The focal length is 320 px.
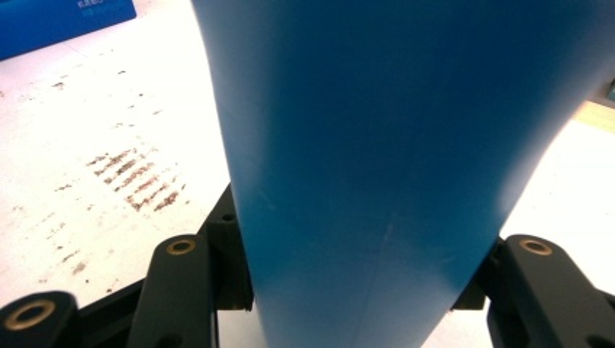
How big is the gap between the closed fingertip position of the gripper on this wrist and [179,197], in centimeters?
11.8

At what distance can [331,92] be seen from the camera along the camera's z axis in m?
0.039

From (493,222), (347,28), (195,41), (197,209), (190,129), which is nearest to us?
(347,28)

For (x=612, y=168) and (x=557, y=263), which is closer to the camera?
(x=557, y=263)

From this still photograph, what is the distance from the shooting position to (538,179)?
216 mm

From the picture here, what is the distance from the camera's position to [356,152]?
0.145 feet

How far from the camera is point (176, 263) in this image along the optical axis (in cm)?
6.6

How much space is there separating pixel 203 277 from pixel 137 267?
121 millimetres

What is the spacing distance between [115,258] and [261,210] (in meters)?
0.145

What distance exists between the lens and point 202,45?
13.09 inches

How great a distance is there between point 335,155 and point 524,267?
0.050 m

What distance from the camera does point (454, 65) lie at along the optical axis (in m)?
0.036

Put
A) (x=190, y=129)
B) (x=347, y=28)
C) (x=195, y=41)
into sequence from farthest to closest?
1. (x=195, y=41)
2. (x=190, y=129)
3. (x=347, y=28)

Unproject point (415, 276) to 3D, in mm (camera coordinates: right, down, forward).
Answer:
(22, 20, 63)

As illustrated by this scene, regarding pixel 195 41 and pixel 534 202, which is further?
pixel 195 41

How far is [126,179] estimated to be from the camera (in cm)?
20.1

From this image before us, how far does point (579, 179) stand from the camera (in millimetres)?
218

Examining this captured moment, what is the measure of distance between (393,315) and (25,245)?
19.4cm

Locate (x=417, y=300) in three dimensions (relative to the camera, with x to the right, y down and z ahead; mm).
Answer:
(25, 28, 70)

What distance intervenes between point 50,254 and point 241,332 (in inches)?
4.40

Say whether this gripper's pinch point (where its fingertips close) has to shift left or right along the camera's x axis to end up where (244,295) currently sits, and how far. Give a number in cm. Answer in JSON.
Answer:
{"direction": "left", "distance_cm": 2.5}

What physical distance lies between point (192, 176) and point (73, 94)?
15.0 cm

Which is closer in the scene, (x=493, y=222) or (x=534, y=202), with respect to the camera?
(x=493, y=222)

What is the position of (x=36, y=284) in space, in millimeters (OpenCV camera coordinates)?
(-131, 54, 152)

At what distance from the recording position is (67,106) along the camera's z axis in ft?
0.824

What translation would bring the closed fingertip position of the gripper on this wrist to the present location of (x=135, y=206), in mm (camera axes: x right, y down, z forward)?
(-111, 11, 74)

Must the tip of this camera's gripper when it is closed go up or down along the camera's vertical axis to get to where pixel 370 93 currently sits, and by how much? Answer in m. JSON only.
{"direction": "up", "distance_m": 0.018}
